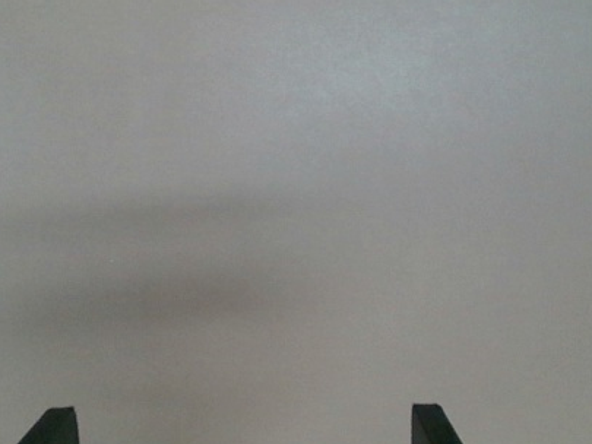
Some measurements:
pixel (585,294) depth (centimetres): 61
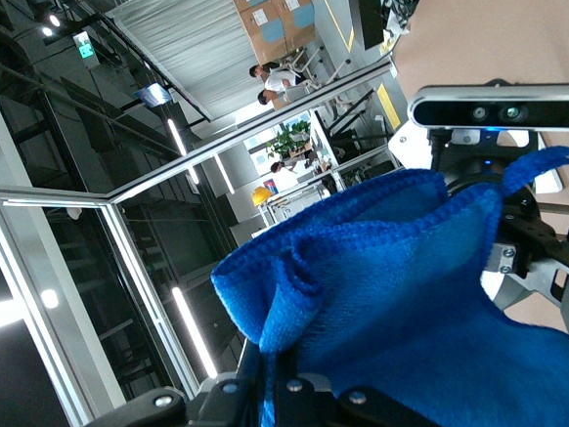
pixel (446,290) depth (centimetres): 17
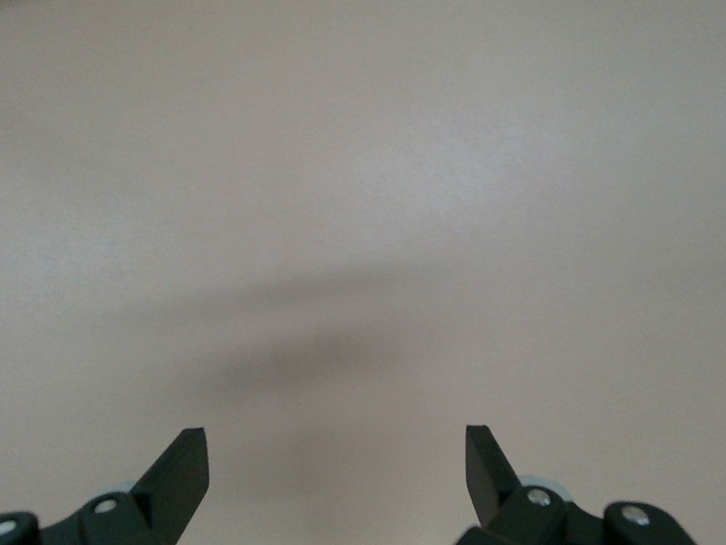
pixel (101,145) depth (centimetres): 54
